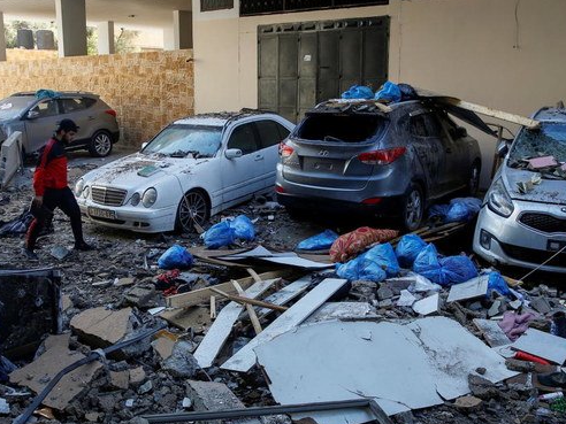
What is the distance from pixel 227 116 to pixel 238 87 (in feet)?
18.4

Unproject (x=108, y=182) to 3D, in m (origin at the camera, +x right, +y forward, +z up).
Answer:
(-2.47, 8.31, 0.43)

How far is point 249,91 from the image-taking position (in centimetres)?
1507

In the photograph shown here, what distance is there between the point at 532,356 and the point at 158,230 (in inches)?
203

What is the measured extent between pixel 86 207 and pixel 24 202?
3242 millimetres

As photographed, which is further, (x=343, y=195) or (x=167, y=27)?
(x=167, y=27)

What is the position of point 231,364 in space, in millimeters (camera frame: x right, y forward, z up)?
(-395, 4556, -1185)

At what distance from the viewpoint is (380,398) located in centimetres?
407

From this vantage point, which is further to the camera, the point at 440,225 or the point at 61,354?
the point at 440,225

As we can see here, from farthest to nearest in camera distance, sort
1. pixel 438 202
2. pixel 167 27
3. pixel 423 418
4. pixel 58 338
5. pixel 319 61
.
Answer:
1. pixel 167 27
2. pixel 319 61
3. pixel 438 202
4. pixel 58 338
5. pixel 423 418

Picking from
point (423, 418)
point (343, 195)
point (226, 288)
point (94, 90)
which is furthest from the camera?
point (94, 90)

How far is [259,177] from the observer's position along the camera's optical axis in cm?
994

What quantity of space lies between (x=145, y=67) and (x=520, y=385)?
1484 centimetres

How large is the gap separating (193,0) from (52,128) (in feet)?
16.8

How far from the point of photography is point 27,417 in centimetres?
376

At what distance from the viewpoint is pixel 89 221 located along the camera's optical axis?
8.93 metres

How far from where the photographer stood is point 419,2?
38.9 ft

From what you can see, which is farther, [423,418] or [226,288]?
[226,288]

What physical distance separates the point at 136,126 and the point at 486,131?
35.5 feet

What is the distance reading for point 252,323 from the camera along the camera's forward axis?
5.24m

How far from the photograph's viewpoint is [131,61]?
17.2m

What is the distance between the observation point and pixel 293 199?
835cm

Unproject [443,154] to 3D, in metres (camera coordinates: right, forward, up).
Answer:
(2.48, 8.92, 0.89)
